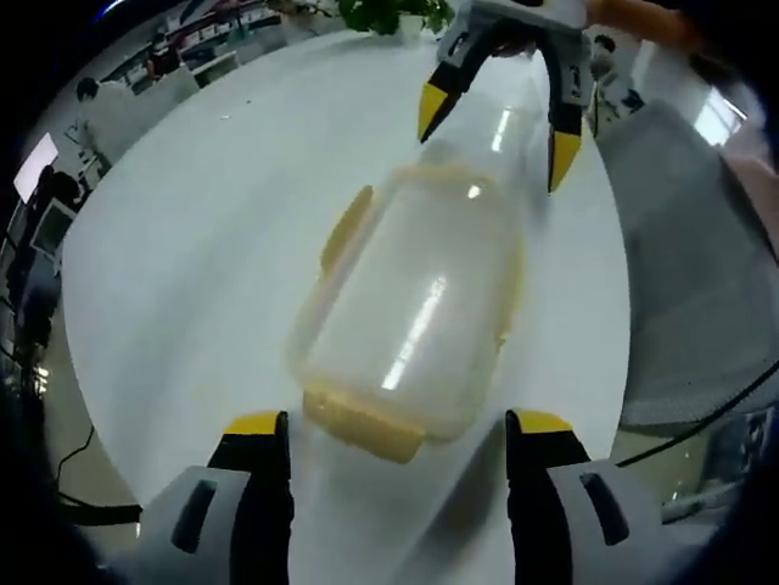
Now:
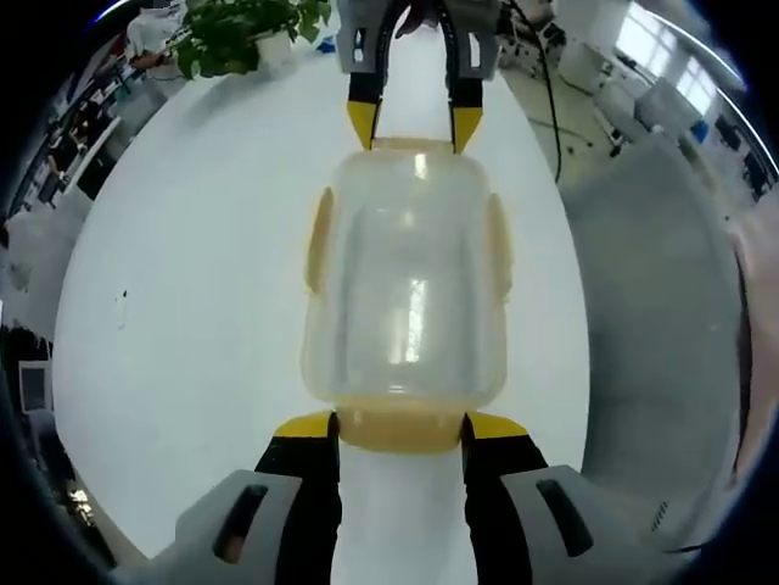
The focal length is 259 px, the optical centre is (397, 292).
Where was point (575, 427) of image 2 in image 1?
[613, 241]
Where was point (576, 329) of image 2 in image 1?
[603, 187]
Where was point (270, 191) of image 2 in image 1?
[402, 78]
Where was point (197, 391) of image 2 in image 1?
[298, 130]
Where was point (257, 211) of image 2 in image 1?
[391, 81]
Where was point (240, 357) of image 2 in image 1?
[354, 117]
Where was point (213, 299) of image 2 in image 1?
[344, 99]
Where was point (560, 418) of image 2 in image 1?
[598, 224]
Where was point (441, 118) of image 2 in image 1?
[520, 88]
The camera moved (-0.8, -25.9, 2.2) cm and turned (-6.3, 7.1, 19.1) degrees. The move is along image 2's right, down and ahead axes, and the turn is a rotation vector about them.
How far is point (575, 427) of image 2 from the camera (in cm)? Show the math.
Match in image 1: (613, 241)
Lens distortion: too large to triangulate
Estimated depth ≈ 17.3 cm
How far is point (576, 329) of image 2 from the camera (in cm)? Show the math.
Match in image 1: (603, 187)
Lens distortion: too large to triangulate
Estimated depth ≈ 20.3 cm
